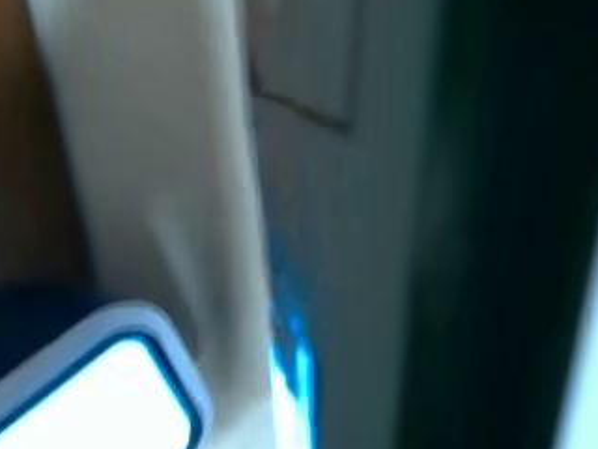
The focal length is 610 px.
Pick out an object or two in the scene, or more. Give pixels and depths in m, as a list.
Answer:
- blue-and-white scanner (42, 418): 0.201 m
- pale packet (163, 139): 0.267 m

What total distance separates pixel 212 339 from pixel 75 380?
92 mm

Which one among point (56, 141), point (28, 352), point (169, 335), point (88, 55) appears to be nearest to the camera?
point (28, 352)

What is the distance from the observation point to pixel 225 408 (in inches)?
12.07

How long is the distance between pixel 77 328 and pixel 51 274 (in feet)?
0.325

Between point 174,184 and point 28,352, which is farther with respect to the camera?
point 174,184

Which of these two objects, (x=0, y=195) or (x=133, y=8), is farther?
(x=0, y=195)

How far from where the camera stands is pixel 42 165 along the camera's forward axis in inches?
11.25

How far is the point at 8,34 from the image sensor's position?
0.867 feet

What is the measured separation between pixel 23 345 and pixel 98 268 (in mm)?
107

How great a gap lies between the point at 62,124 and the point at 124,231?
5.6 centimetres

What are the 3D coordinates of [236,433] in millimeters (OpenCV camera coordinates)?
(-29, 102, 308)

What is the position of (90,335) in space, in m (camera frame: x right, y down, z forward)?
(-0.067, 0.036, 0.208)

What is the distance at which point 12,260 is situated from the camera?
0.915 ft

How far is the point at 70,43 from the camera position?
0.271m

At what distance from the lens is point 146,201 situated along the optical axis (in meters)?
0.284

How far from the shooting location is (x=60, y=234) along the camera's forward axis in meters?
0.298

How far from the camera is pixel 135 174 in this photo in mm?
282
